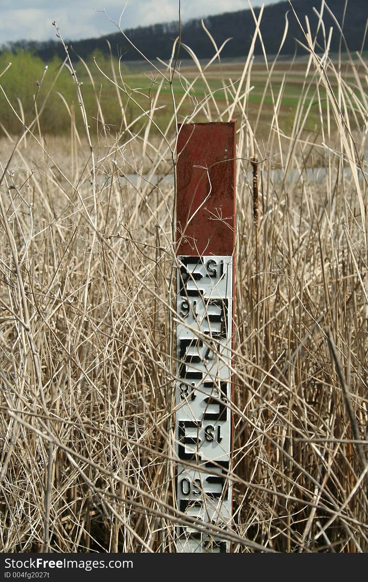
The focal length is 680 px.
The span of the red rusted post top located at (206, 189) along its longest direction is 0.32 m.
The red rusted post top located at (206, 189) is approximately 0.14 m in width.
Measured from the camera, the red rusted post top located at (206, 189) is 1.67 m away.
